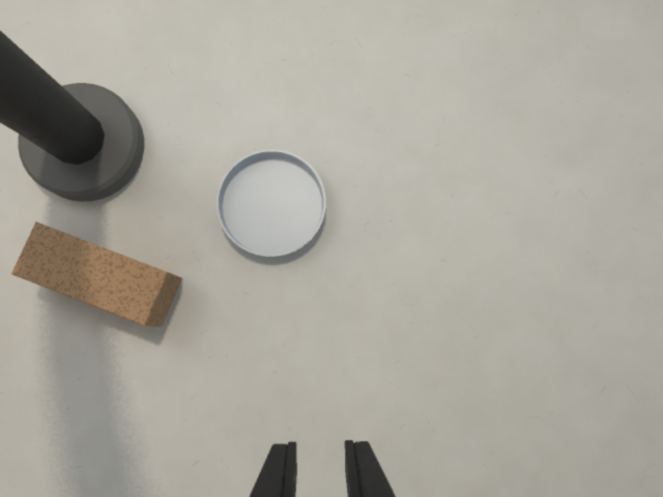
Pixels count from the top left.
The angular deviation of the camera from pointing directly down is 9°.
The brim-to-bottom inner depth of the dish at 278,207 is 0.012 m.
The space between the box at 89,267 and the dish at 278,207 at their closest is 0.047 m.
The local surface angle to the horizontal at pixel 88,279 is 0°.
